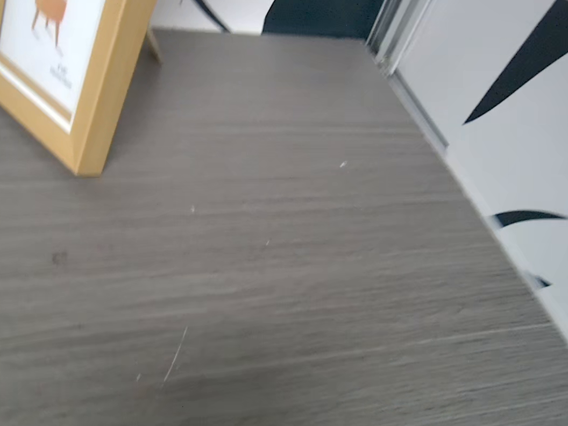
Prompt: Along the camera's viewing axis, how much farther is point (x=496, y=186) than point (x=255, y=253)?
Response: Something like 15.6 cm.

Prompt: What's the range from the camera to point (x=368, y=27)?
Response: 46.6 cm from the camera.

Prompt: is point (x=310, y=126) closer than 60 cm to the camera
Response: yep

